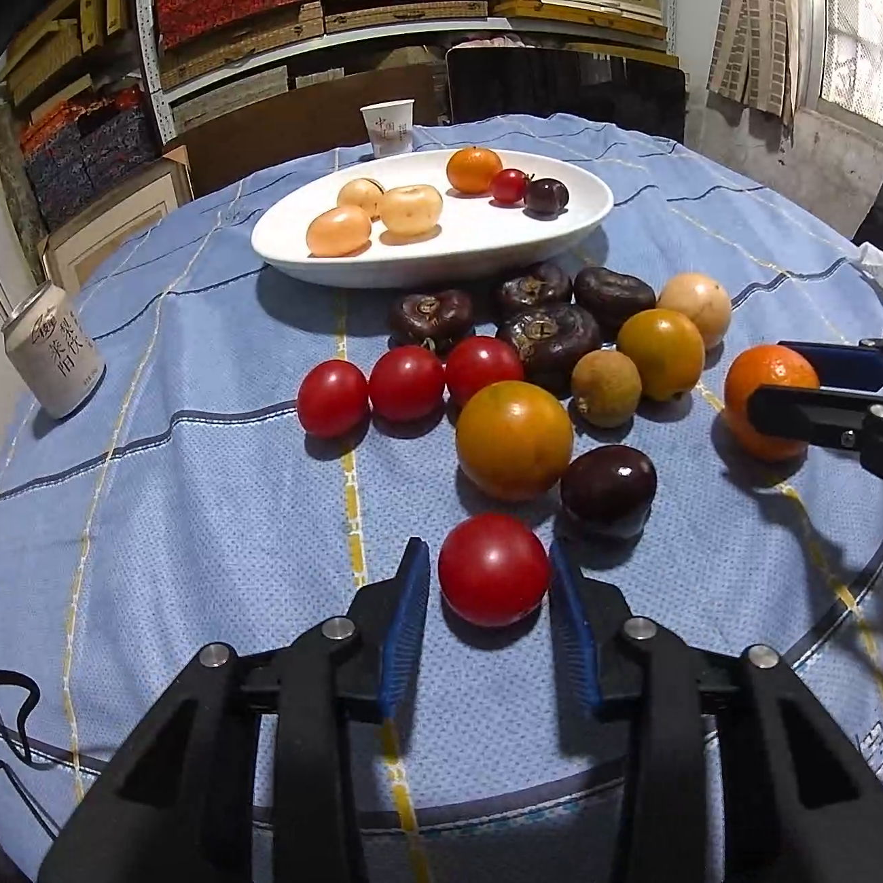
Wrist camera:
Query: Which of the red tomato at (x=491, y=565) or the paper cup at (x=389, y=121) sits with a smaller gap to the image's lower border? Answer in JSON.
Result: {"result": "the red tomato"}
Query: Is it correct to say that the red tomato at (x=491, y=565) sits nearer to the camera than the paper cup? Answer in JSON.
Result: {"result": "yes"}
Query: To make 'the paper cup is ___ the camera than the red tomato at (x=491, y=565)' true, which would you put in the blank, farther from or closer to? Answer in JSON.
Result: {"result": "farther from"}
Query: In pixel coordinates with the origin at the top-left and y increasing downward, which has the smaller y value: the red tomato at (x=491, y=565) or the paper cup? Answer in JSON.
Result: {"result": "the paper cup"}
